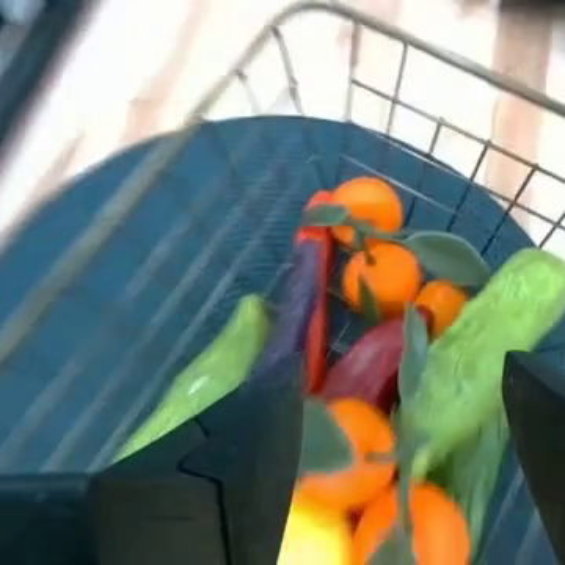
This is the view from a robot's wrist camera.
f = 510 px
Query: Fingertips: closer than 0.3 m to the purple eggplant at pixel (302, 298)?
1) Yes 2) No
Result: 1)
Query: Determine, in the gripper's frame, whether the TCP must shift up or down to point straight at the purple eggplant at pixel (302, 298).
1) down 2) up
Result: 1)
